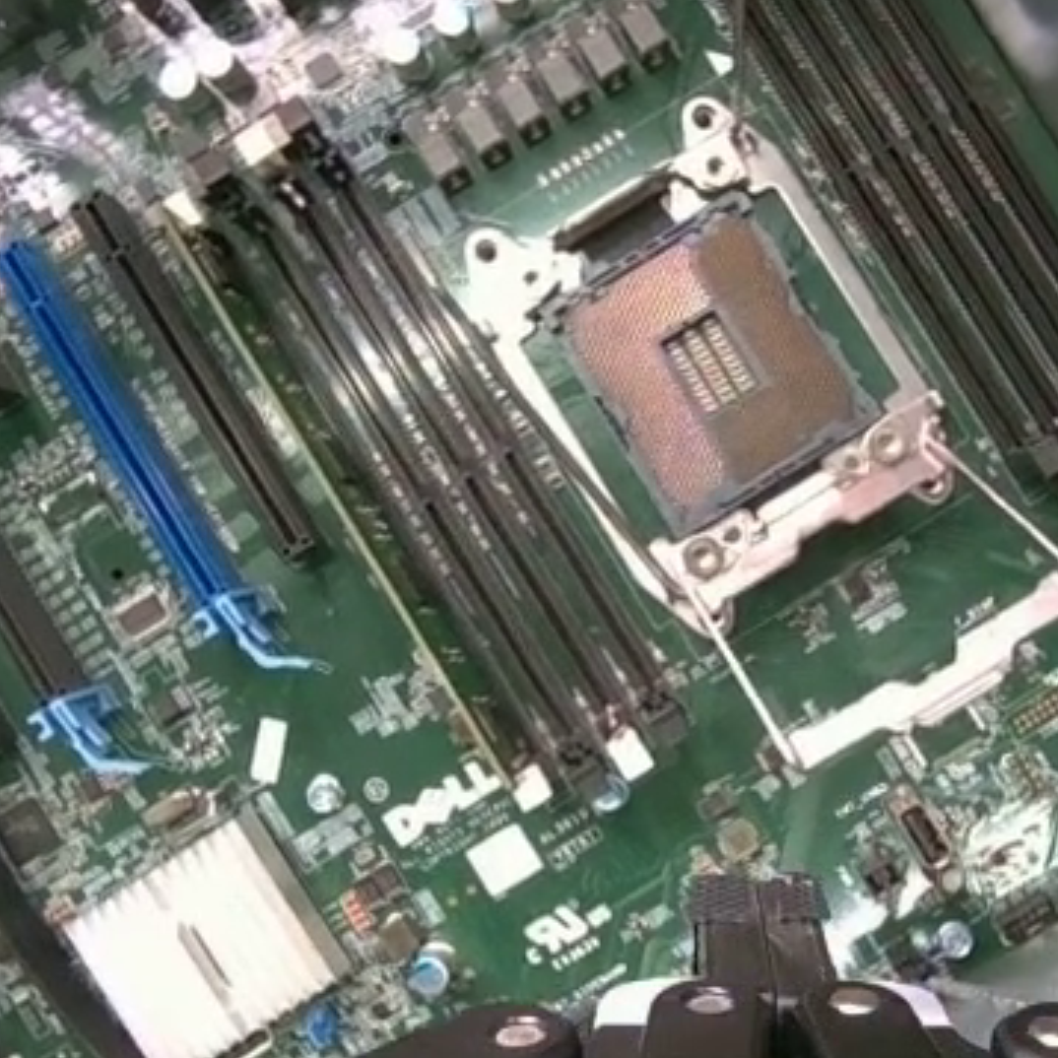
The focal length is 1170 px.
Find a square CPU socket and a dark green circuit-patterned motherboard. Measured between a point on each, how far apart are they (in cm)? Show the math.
Square CPU socket: pixel (719, 379), depth ~ 25.4 cm
Dark green circuit-patterned motherboard: pixel (628, 453), depth ~ 25.3 cm
Gap in the image plane ~ 2.6 cm
Depth gap = 25.4 - 25.3 = 0.1 cm
Total distance = sqrt(gap in the image plane**2 + depth gap**2) = sqrt(2.6**2 + 0.1**2) = 2.6 cm
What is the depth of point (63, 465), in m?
0.255
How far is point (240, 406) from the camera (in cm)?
25.3
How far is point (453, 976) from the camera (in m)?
0.252
